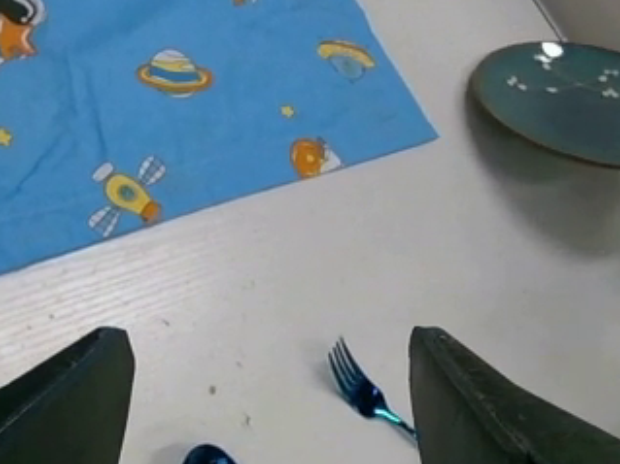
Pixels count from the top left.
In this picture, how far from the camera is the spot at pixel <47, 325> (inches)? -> It's roughly 15.8 in from the lens.
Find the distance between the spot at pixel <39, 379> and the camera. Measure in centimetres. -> About 11.0 cm from the camera.
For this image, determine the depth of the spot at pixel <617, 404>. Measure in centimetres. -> Roughly 59.8 cm.
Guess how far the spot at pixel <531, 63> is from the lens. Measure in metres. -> Roughly 0.742 m.
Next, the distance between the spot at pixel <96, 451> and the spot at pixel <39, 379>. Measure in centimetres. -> roughly 1.8 cm
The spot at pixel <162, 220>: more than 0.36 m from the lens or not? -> Yes
